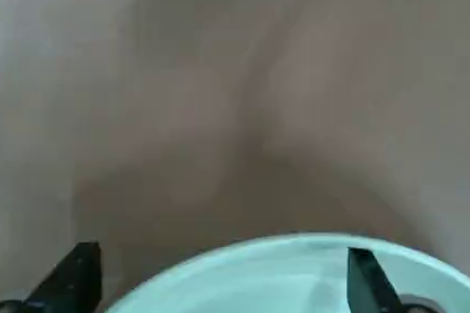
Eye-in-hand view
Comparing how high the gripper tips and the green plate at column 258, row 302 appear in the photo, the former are higher.
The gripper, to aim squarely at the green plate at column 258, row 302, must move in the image down.
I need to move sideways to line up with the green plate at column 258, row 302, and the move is 1.2 cm to the right.
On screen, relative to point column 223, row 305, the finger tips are higher.
